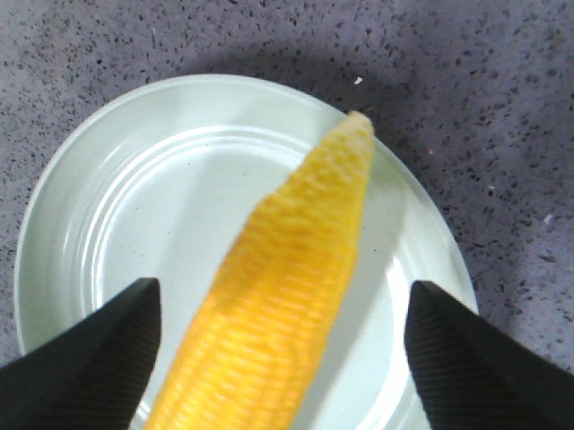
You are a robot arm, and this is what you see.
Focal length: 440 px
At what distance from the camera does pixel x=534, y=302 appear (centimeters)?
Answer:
Approximately 15.4 centimeters
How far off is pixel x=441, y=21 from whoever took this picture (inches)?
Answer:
Approximately 6.2 inches
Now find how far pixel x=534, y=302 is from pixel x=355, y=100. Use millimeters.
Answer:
Approximately 95 millimeters
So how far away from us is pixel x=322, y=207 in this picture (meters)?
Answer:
Approximately 0.129 meters
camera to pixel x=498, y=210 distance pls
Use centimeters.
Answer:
Approximately 15.6 centimeters
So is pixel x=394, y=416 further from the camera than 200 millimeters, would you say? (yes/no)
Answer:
No
